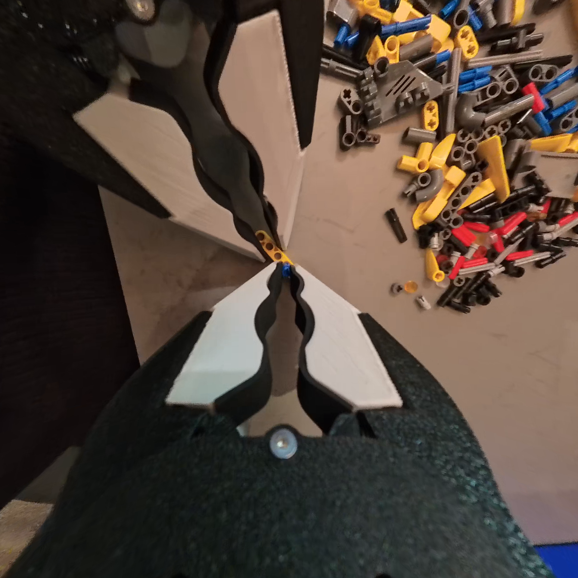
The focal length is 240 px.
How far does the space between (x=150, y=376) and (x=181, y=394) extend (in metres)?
0.013

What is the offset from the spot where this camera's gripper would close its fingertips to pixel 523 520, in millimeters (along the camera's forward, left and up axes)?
(72, -217, -229)

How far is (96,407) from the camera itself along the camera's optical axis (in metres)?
0.175

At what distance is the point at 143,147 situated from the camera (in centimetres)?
8.0

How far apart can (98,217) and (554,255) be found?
0.296m

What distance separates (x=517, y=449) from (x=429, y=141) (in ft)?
0.836

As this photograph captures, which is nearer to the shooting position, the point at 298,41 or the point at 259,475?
the point at 259,475

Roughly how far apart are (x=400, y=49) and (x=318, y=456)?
0.609 ft

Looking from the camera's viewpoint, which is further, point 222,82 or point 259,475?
point 222,82

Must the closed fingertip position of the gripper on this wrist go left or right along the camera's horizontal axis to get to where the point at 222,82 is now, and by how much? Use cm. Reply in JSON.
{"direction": "left", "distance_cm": 2.0}

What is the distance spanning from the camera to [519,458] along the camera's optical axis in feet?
0.678

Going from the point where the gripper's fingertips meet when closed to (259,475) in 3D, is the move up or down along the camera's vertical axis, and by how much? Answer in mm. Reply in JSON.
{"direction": "down", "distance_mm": 51}

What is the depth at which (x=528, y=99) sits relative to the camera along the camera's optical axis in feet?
0.431

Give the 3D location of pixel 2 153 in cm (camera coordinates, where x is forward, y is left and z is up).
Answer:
(11.6, 13.7, 6.5)

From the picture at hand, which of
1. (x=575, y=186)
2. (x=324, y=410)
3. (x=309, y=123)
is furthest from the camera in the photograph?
(x=575, y=186)

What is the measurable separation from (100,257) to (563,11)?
29.7 cm

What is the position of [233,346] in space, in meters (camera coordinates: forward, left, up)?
(0.080, 0.018, -0.019)

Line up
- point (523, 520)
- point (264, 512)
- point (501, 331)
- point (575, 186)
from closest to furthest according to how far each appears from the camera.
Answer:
point (264, 512) → point (575, 186) → point (501, 331) → point (523, 520)

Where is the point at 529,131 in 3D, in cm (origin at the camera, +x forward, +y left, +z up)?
(13.9, -13.8, 9.0)

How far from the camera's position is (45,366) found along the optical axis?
0.134 meters

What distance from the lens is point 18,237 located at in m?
0.118

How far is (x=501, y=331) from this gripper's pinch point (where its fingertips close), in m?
0.164

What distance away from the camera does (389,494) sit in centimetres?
4.5

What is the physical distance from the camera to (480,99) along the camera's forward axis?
134 millimetres

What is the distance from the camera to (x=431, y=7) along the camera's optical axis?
0.128m

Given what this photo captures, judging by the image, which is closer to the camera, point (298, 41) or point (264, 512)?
point (264, 512)

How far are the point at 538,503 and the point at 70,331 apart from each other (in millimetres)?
400
